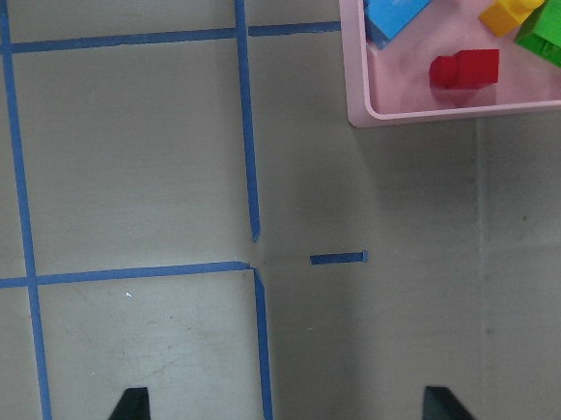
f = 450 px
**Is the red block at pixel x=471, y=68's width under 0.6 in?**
No.

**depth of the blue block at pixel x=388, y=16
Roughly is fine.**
Approximately 17 in.

